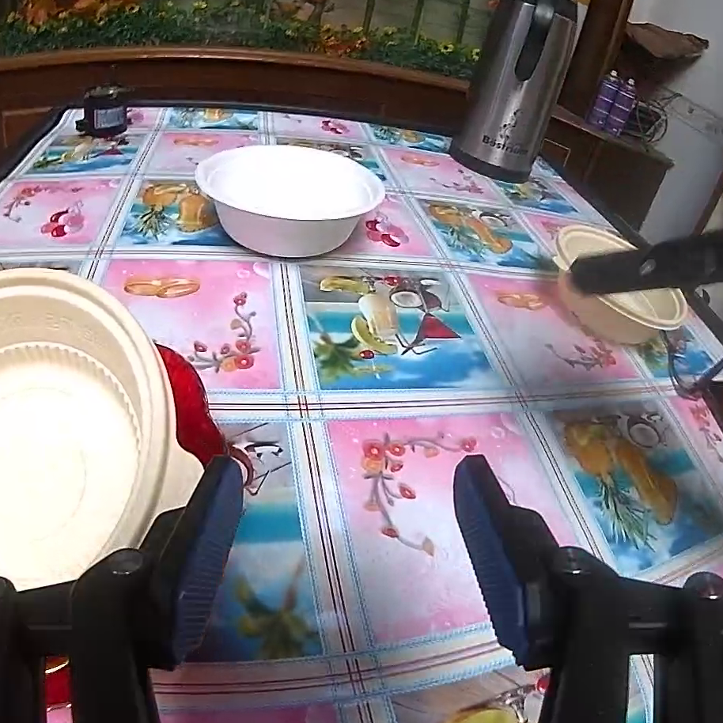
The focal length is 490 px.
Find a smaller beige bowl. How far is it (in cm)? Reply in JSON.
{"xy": [634, 316], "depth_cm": 34.1}
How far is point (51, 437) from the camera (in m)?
0.172
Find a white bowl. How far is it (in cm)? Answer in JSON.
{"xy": [282, 198], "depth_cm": 43.3}
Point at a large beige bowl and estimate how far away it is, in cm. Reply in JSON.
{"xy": [9, 441], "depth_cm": 16.6}
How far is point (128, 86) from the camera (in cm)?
110.0
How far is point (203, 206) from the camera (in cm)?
41.9
